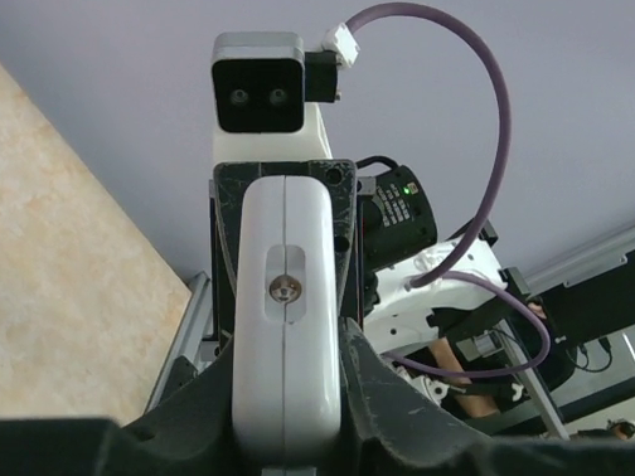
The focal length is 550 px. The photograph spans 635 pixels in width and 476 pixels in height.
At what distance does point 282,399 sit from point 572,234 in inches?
35.34

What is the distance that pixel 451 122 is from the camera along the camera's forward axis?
0.805m

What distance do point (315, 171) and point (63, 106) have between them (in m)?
0.682

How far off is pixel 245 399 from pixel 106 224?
2.357ft

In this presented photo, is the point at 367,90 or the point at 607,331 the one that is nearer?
the point at 367,90

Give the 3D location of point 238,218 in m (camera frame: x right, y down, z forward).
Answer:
(-0.034, -0.008, 0.236)

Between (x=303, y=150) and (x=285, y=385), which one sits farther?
(x=303, y=150)

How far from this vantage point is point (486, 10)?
2.434 ft

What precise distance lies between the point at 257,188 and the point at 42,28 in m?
0.796

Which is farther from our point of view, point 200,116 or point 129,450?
point 200,116

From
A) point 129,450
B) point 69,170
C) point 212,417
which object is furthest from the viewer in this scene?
point 69,170

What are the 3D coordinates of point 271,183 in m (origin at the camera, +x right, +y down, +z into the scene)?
(-0.009, -0.010, 0.103)

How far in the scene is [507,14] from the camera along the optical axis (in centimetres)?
74.4

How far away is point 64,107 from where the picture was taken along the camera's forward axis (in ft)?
2.604

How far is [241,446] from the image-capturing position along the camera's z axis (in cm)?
8.8

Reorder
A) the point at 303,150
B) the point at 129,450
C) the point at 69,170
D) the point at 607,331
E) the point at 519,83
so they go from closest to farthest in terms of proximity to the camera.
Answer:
the point at 129,450 → the point at 303,150 → the point at 69,170 → the point at 519,83 → the point at 607,331

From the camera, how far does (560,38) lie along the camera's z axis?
756 mm

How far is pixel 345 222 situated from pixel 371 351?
0.113 m

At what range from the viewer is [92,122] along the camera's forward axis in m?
0.804

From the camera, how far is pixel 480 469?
39mm

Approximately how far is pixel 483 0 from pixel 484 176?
0.247 m

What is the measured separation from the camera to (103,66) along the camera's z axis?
77.1 centimetres

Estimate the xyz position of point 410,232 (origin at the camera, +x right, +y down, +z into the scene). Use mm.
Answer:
(56, -3, 334)
